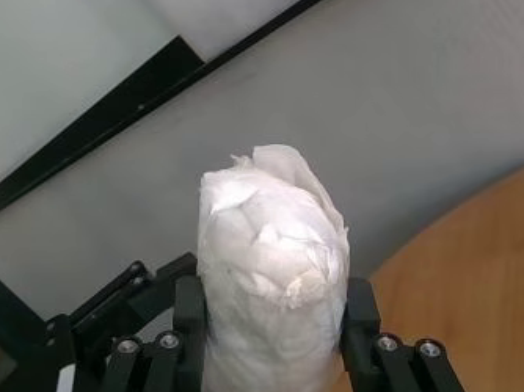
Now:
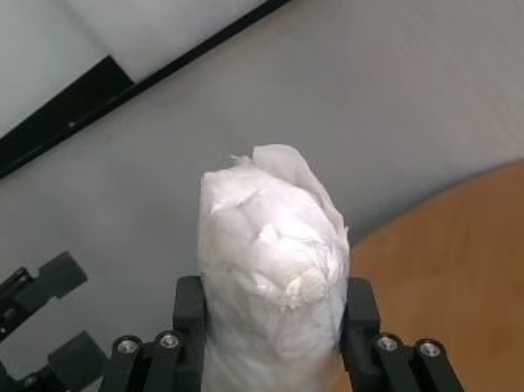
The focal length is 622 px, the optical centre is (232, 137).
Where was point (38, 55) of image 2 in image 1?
[108, 39]
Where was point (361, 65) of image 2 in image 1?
[440, 35]
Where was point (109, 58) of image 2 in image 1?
[178, 38]
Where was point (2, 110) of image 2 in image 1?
[73, 95]
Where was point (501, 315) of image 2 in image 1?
out of view
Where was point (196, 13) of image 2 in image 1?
out of view
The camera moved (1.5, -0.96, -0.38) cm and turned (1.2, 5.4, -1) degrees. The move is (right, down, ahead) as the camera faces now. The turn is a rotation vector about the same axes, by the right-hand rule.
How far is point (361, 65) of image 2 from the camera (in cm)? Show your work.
In image 1: (440, 35)
Lens distortion: small
With the camera's turn undone = (440, 35) rotated by (-1.2, -5.4, 1) degrees = (378, 54)
Parallax in x = 378 - 361 = 17 px
Pixels from centre = 378 - 232 = 146 px
Depth = (focal length * move right - pixels from centre * move ahead) / parallax = (622 * 1.5 - 146 * (-0.38)) / 17 = (933 - (-55.48)) / 17 = 988.48 / 17 = 58.1 cm
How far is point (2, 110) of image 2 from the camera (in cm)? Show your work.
In image 1: (73, 95)
Lens distortion: small
With the camera's turn undone = (73, 95) rotated by (-1.2, -5.4, 1) degrees = (10, 104)
Parallax in x = 10 - 2 = 8 px, too small to triangulate
Estimated depth: about 94.8 cm
